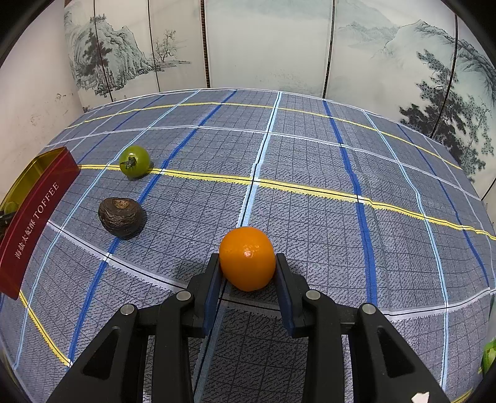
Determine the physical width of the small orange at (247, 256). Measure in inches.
1.2 inches.

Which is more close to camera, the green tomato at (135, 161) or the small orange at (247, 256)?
The small orange.

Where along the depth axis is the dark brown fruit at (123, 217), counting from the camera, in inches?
5.0 inches.

